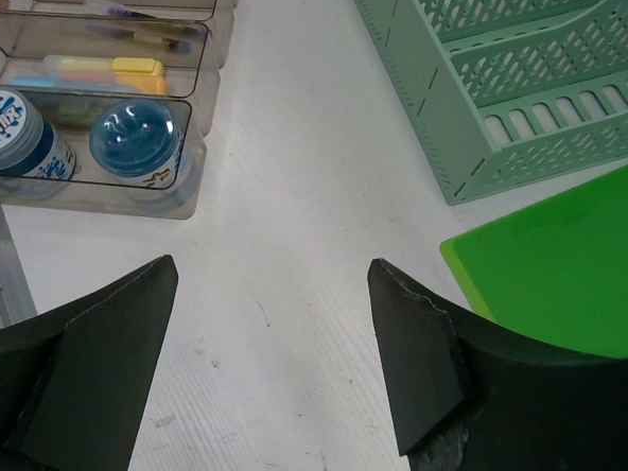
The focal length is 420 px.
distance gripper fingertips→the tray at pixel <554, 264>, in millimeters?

The tray at pixel <554, 264> sits 281 mm from the gripper's fingertips.

